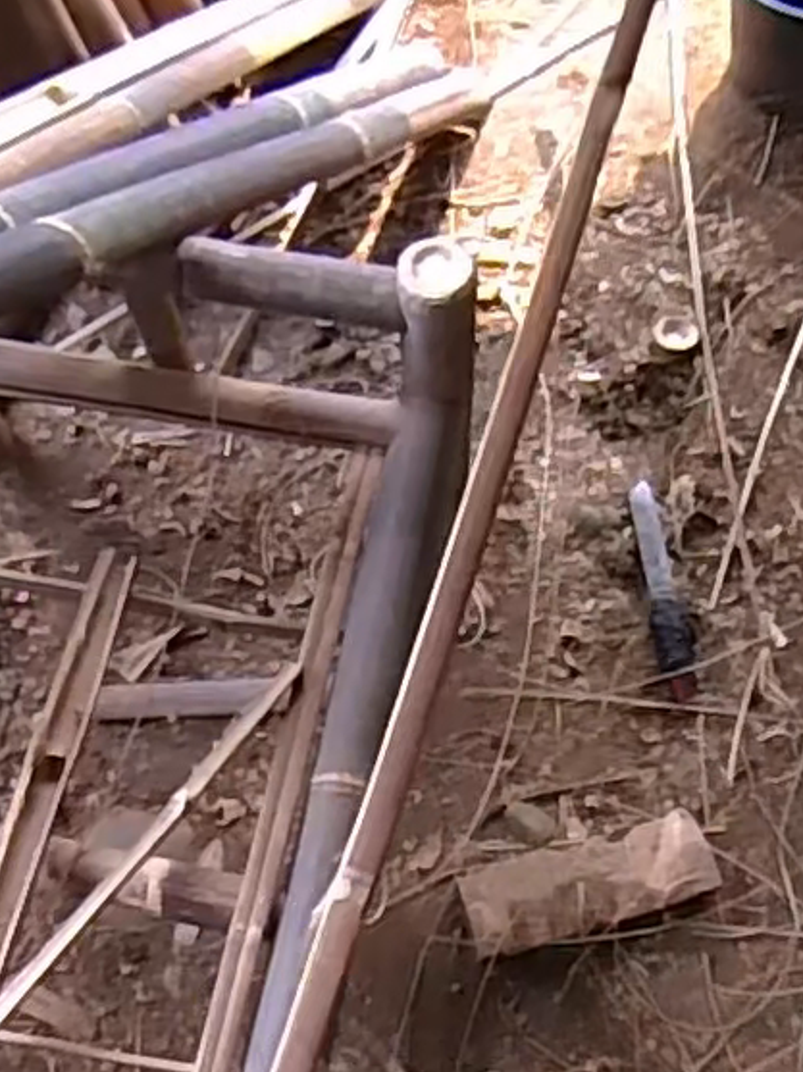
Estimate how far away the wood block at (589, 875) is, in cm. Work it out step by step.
Endpoints: (465, 921), (714, 852)
Real size ≈ 30.0 cm
Size in pixels = √((714 − 465)² + (921 − 852)²) = 258 px
Focal length ≈ 1160 px
Depth = focal length × real size / size in pixels = 1160 × 30.0 / 258 = 134.9 cm
